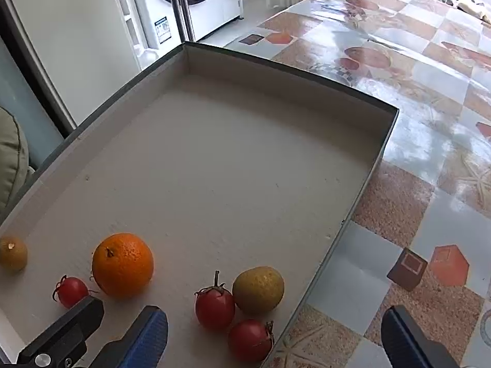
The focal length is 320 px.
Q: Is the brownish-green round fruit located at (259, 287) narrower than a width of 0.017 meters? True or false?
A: false
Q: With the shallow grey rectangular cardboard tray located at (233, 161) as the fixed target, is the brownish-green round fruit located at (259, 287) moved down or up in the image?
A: up
